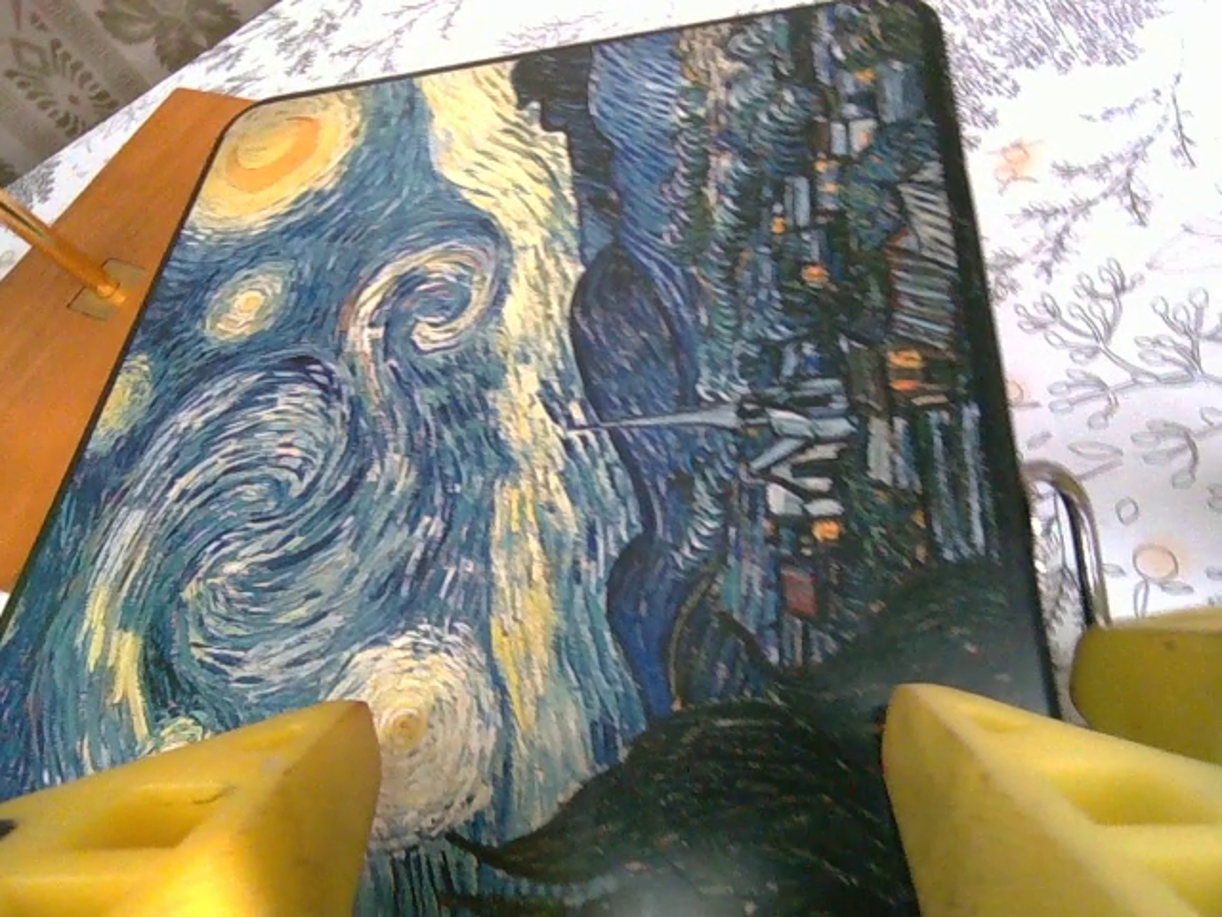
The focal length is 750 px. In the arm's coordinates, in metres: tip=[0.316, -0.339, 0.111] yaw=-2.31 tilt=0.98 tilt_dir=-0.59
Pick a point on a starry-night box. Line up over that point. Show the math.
Starry-night box: pixel (478, 421)
Where the gripper would land: (645, 742)
Error right in the picture ≈ -0.029 m
Error up in the picture ≈ 0.055 m
Picture right, in the arm's axes = (cos(yaw), sin(yaw)) = (cos(-2.31), sin(-2.31)) = (-0.674, -0.739)
Picture up, in the arm's axes = (-sin(yaw), cos(yaw)) = (0.739, -0.674)
Move = error right × picture right + error up × picture up = -0.029 × (-0.674, -0.739) + 0.055 × (0.739, -0.674) = (0.060, -0.016) m
New position = tip + move = (0.316, -0.339) + (0.060, -0.016) = (0.376, -0.355) m
Distance to move = √(0.060² + (-0.016)²) = 0.062 m
Lined up before the move (within 0.02 m)? 0.062 ≥ 0.02, so no
